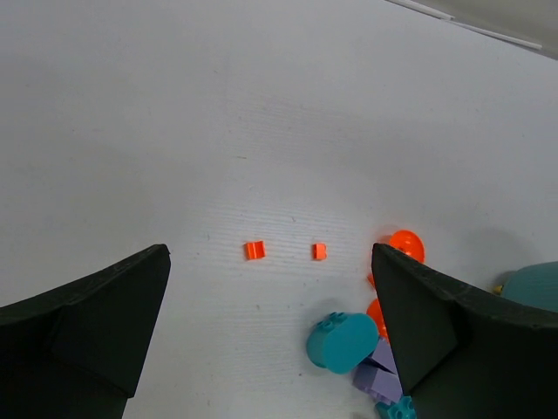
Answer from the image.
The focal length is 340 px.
<question>which is longer irl, the lilac brick located at (x=372, y=380) or the rounded teal plastic lego brick located at (x=343, y=338)</question>
<answer>rounded teal plastic lego brick</answer>
<question>Measured from the camera's view, what's the offset of the lilac brick located at (x=372, y=380) from the rounded teal plastic lego brick located at (x=343, y=338) in left/right, up/down and forward/back? (Unit: cm)</question>
<answer>right 2.7, down 3.9 and forward 0.3</answer>
